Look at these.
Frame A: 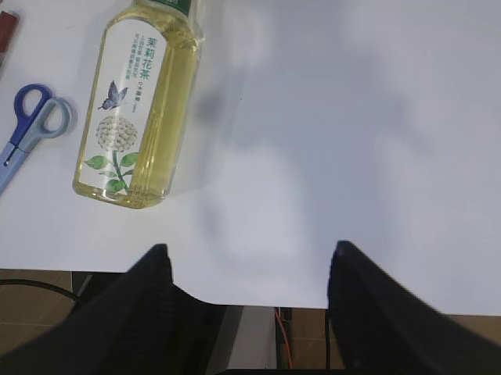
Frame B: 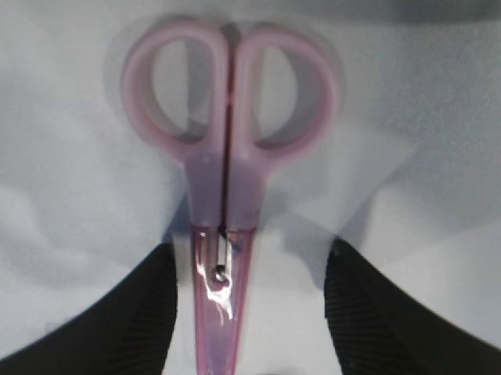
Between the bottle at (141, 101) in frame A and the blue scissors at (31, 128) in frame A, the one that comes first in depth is the bottle.
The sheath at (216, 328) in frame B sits 12.8 cm from the camera.
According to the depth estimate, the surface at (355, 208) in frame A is 31.1 cm from the camera.
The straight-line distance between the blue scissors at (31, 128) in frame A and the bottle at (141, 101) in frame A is 12.9 cm.
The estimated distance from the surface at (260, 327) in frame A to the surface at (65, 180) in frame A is 63.4 cm.
